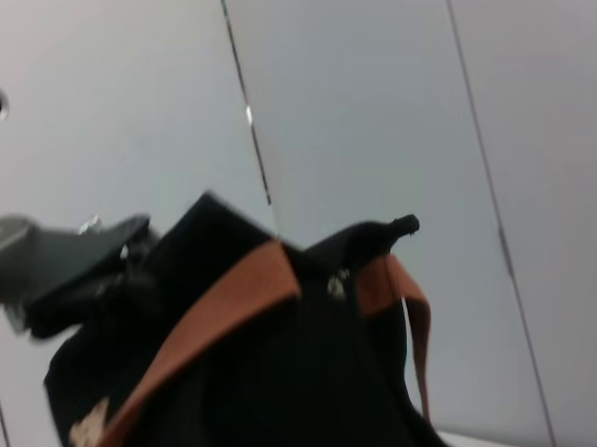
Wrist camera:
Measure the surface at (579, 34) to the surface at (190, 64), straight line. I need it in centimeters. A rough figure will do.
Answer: 56 centimeters
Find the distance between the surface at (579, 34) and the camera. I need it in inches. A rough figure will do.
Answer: 22 inches
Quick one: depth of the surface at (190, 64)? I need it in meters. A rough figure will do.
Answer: 0.95 meters
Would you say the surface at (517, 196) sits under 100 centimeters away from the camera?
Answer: Yep
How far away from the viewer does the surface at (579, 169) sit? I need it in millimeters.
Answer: 563 millimeters
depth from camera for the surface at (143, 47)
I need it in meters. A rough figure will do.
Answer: 0.92 meters
